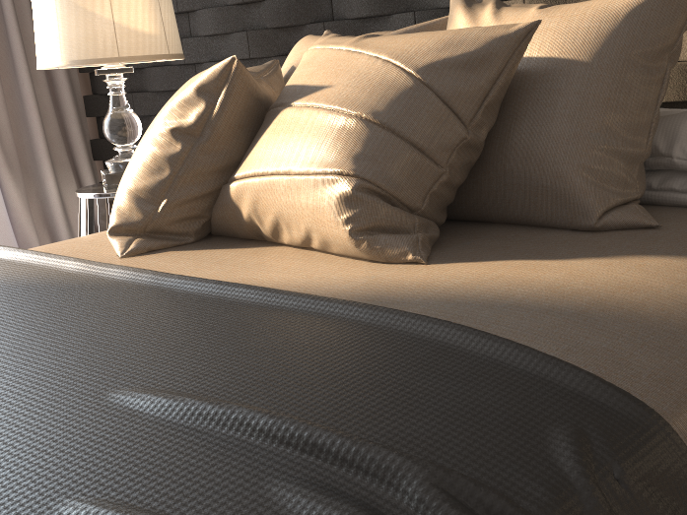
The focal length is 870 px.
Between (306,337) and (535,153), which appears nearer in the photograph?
(306,337)

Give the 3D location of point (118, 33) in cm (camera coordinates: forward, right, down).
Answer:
(276, -69, -69)

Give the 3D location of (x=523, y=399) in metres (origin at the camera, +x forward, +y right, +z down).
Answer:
(0.89, 0.19, 0.15)

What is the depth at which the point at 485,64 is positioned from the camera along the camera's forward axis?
1.55m

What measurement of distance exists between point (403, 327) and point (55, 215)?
3142 millimetres

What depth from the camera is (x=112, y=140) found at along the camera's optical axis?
2995 millimetres

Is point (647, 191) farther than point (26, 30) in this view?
No

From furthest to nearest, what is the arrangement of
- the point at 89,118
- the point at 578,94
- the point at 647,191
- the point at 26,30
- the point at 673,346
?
1. the point at 89,118
2. the point at 26,30
3. the point at 647,191
4. the point at 578,94
5. the point at 673,346

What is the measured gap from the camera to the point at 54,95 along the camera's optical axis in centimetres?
406

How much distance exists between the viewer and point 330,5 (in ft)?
9.60

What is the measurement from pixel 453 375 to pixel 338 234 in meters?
0.61

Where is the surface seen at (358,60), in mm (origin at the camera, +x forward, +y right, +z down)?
(1636, 29, -373)

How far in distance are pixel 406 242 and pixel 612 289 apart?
0.38 metres

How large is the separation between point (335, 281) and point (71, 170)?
2.93 meters

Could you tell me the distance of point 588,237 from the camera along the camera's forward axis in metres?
1.51

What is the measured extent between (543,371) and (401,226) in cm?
60

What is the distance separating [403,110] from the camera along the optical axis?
1536 mm

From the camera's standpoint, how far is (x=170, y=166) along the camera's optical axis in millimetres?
1791

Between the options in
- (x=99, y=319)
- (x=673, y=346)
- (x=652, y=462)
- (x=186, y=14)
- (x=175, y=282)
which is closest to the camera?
(x=652, y=462)

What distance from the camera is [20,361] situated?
1.13 m

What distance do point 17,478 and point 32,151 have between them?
10.9 feet

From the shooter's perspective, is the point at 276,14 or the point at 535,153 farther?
the point at 276,14

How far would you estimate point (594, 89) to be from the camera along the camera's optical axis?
5.16 ft
